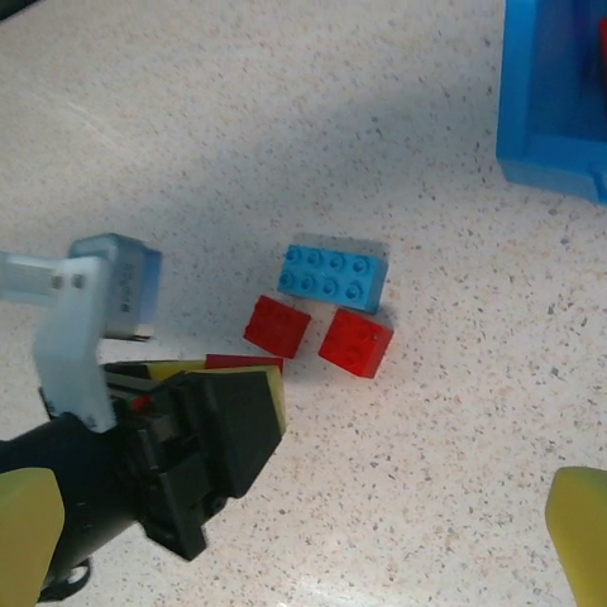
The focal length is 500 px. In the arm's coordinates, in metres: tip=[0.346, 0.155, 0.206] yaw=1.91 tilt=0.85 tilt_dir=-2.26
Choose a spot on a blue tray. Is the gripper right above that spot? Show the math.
Blue tray: pixel (591, 177)
Going straight down, the gripper lands at: (493, 451)
Gap right in the image ≈ 0.061 m
Gap up in the image ≈ 0.114 m
Image right, in the arm's axes = (cos(yaw), sin(yaw)) = (cos(1.91), sin(1.91)) = (-0.333, 0.943)
Image up, in the arm's axes = (-sin(yaw), cos(yaw)) = (-0.943, -0.333)
Move = gap right × image right + gap up × image up = 0.061 × (-0.333, 0.943) + 0.114 × (-0.943, -0.333) = (-0.128, 0.020) m
New position = tip + move = (0.346, 0.155) + (-0.128, 0.020) = (0.218, 0.175) m
Distance to move = √((-0.128)² + 0.020²) = 0.130 m
Lined up (within 0.02 m)? 0.130 ≥ 0.02, so no
